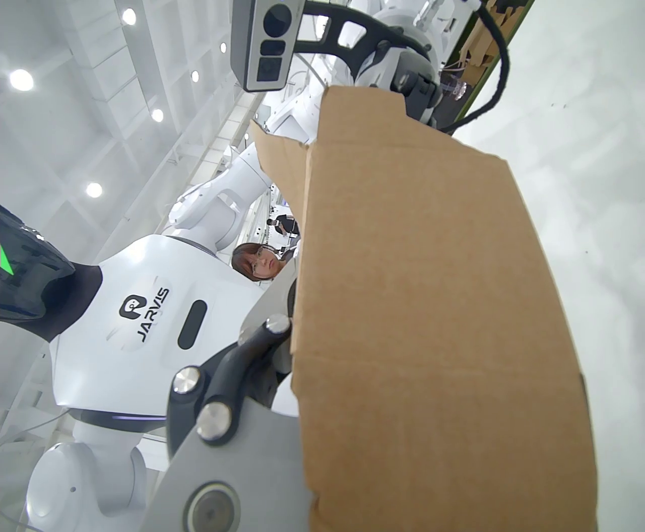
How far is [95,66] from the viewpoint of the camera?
3.158 meters

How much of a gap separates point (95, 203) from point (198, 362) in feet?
16.572

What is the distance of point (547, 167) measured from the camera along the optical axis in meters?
0.300

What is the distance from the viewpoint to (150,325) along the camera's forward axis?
0.300m

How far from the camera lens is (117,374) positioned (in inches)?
11.04

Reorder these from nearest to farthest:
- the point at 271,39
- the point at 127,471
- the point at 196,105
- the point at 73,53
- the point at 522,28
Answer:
the point at 271,39, the point at 127,471, the point at 522,28, the point at 73,53, the point at 196,105

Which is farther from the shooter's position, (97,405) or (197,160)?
(197,160)

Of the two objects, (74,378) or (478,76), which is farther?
(478,76)

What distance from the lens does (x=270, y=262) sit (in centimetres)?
111.0

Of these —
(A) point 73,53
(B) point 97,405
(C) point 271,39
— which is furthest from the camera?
(A) point 73,53

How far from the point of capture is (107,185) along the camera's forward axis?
3924mm

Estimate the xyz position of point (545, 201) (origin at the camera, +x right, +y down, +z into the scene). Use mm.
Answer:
(312, -71, 300)

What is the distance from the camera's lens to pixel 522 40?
14.02 inches

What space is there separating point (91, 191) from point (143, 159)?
111.7cm

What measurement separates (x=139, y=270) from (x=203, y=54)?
21.676 ft

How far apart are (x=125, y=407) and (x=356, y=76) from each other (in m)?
0.446

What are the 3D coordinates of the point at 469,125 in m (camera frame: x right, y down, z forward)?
(0.328, -0.271, 0.482)

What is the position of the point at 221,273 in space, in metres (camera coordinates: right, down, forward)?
(-0.154, 0.032, 0.395)

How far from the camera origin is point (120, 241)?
424.0cm

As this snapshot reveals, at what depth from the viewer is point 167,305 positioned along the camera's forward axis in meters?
0.317

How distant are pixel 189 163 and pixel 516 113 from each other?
6.294 meters

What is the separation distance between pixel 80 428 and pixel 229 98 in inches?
292.52

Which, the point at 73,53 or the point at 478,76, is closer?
the point at 478,76
